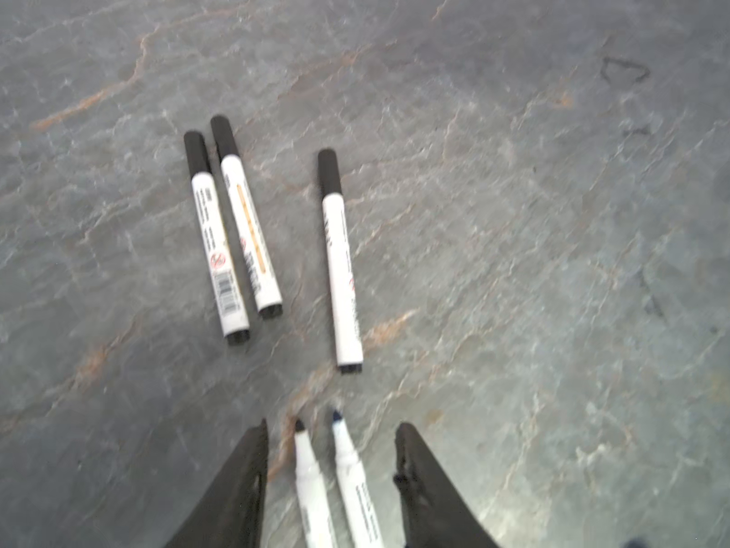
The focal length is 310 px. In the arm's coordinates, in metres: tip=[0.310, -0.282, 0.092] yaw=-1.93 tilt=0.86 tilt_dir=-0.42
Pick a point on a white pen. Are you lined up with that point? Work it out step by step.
White pen: at (314, 528)
Going straight down, the gripper lands at: (313, 430)
Gap right in the image: about 0.001 m
Gap up in the image: about -0.039 m
Image right, in the arm's axes = (cos(yaw), sin(yaw)) = (cos(-1.93), sin(-1.93)) = (-0.352, -0.936)
Image up, in the arm's axes = (-sin(yaw), cos(yaw)) = (0.936, -0.352)
Move = gap right * image right + gap up * image up = 0.001 * (-0.352, -0.936) + (-0.039) * (0.936, -0.352) = (-0.037, 0.013) m
New position = tip + move = (0.310, -0.282) + (-0.037, 0.013) = (0.273, -0.269) m
Length of the move = sqrt((-0.037)^2 + 0.013^2) = 0.039 m
Lined up (within 0.02 m)? 0.039 >= 0.02, so no
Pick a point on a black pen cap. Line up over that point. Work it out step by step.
Black pen cap: at (329, 174)
Going straight down, the gripper lands at: (313, 430)
Gap right in the image: about 0.010 m
Gap up in the image: about 0.143 m
Image right, in the arm's axes = (cos(yaw), sin(yaw)) = (cos(-1.93), sin(-1.93)) = (-0.352, -0.936)
Image up, in the arm's axes = (-sin(yaw), cos(yaw)) = (0.936, -0.352)
Move = gap right * image right + gap up * image up = 0.010 * (-0.352, -0.936) + 0.143 * (0.936, -0.352) = (0.130, -0.060) m
New position = tip + move = (0.310, -0.282) + (0.130, -0.060) = (0.440, -0.342) m
Length of the move = sqrt(0.130^2 + (-0.060)^2) = 0.143 m
Lined up before moving (within 0.02 m)? 0.143 >= 0.02, so no
